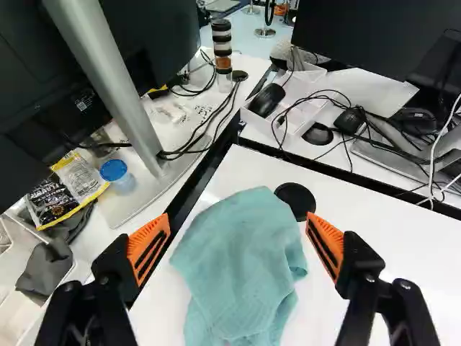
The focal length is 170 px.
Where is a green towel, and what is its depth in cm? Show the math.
Position in the image: (239, 259)
Edge pixels: (186, 281), (304, 259)
Size in the image = √((304 - 186)² + (281 - 259)²) = 120 px
Physical size ≈ 19.1 cm
Distance = focal length · physical size / size in the image = 170 · 19.1 / 120 = 27.1 cm
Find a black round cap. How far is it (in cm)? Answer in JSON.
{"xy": [293, 194], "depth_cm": 36.7}
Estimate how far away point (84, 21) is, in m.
0.149
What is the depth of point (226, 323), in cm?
22.1
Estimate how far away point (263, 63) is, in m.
0.735
